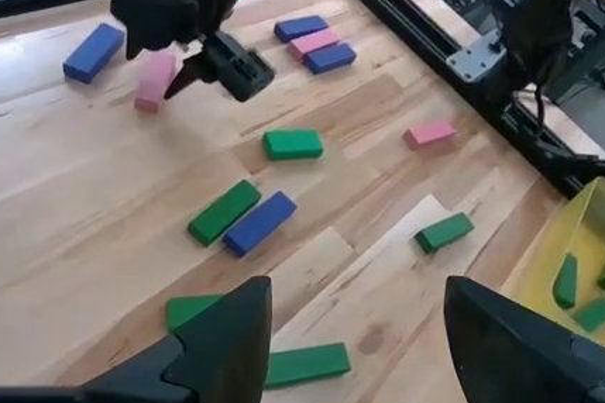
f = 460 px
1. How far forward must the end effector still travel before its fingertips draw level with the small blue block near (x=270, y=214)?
311 mm
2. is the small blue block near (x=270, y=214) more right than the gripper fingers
no
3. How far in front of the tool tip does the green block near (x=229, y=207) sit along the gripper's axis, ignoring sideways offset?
302 mm
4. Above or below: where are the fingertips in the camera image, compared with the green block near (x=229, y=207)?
below
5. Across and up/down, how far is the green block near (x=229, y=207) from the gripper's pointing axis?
left by 96 mm, then down by 78 mm
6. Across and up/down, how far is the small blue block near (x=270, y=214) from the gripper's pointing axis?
left by 60 mm, then down by 88 mm
